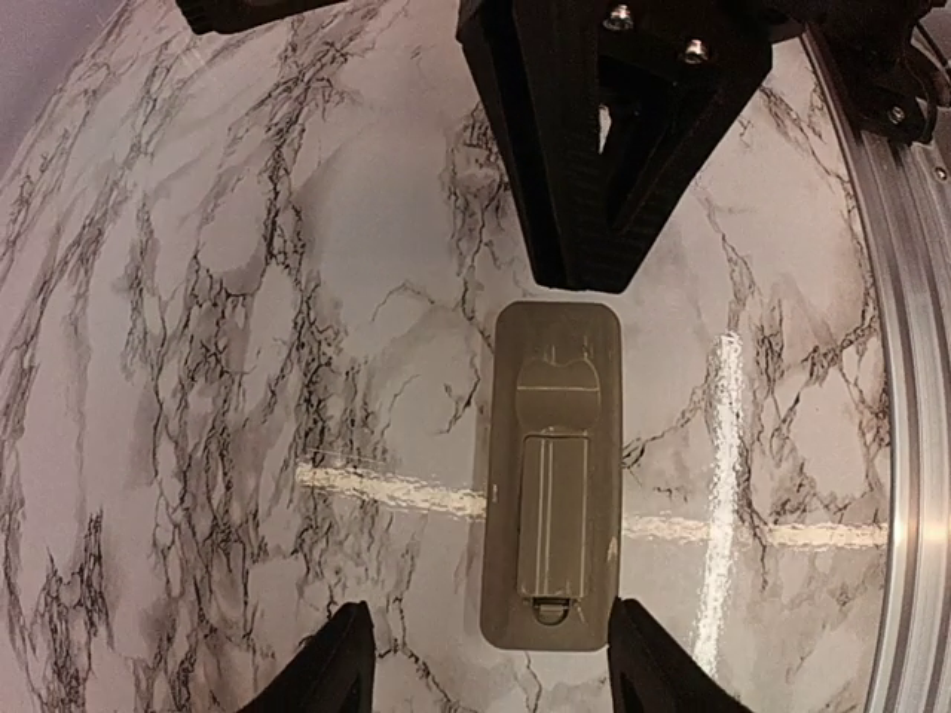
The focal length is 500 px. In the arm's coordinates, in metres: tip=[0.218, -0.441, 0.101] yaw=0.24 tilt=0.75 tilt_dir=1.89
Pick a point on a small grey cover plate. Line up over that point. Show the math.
Small grey cover plate: at (553, 519)
Spot straight below the gripper: (509, 589)
Offset right in the picture ≈ 0.016 m
Offset up in the picture ≈ 0.024 m
Picture right, in the arm's axes = (cos(yaw), sin(yaw)) = (cos(0.24), sin(0.24)) = (0.971, 0.238)
Picture up, in the arm's axes = (-sin(yaw), cos(yaw)) = (-0.238, 0.971)
Move = offset right × picture right + offset up × picture up = 0.016 × (0.971, 0.238) + 0.024 × (-0.238, 0.971) = (0.010, 0.027) m
New position = tip + move = (0.218, -0.441) + (0.010, 0.027) = (0.228, -0.414) m
Distance to move = √(0.010² + 0.027²) = 0.029 m
Lined up before the move (within 0.02 m)? 0.029 ≥ 0.02, so no
